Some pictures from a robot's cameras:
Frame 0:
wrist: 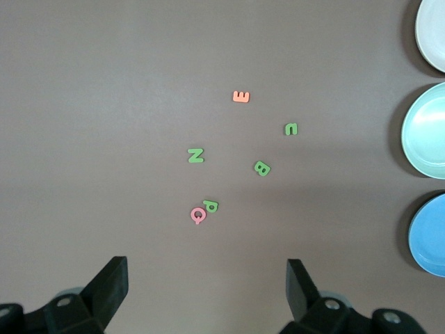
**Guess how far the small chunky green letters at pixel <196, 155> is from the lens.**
22.9 in.

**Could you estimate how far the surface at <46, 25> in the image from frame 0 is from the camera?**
21.5 in.

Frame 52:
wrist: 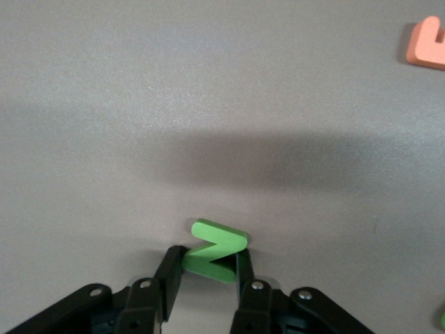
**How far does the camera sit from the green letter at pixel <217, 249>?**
5.9 in.

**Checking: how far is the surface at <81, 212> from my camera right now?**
6.1 in.

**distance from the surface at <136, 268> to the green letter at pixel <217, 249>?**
2.0 in.

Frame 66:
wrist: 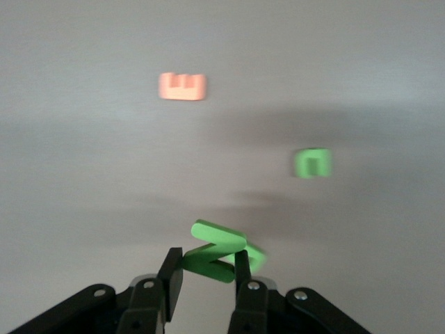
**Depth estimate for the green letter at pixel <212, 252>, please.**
6.0 in.

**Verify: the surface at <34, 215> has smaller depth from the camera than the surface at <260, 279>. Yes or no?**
No.

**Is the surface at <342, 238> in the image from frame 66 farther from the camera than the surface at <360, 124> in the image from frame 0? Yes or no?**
No.

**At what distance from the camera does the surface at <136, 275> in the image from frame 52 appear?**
6.3 in.

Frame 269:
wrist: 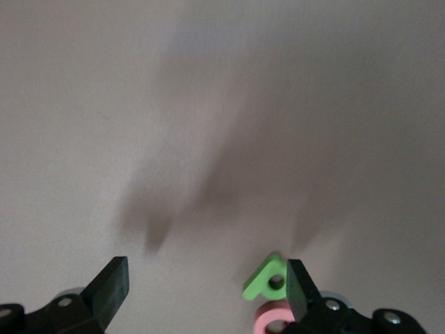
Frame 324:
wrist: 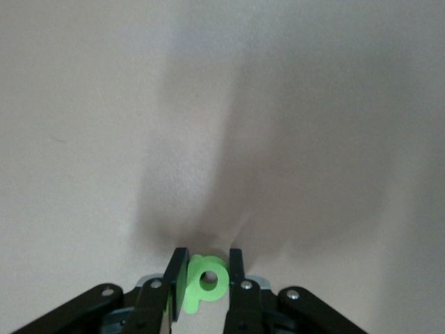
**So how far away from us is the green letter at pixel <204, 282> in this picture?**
6.2 in.

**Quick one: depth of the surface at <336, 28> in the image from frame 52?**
5.4 in.

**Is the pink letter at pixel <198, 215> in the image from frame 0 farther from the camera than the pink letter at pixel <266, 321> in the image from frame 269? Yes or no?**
Yes.

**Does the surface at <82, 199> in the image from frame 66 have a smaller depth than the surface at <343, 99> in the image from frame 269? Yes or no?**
No.

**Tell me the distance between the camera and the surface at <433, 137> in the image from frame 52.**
5.6 in.

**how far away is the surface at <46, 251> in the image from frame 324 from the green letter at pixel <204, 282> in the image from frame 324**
3.9 in.

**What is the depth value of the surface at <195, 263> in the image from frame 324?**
6.0 in.

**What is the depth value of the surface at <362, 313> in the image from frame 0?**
24.9 in.

